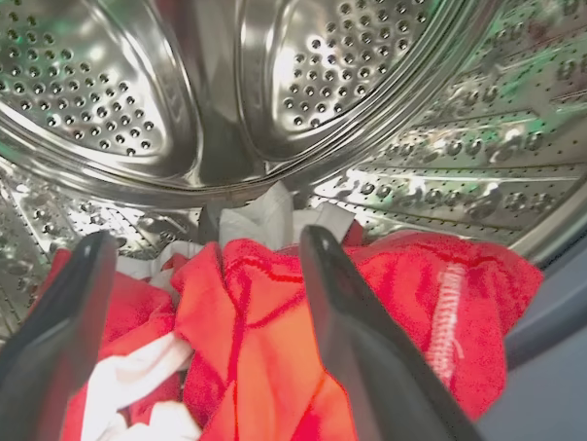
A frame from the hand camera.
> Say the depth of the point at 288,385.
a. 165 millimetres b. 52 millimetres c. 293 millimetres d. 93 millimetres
a
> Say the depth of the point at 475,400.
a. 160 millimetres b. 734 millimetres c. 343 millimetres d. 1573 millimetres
a
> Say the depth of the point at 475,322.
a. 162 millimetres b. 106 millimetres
a
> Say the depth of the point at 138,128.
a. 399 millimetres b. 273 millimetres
a
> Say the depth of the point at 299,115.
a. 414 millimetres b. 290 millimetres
a
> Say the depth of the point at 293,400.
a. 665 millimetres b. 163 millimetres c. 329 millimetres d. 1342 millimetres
b
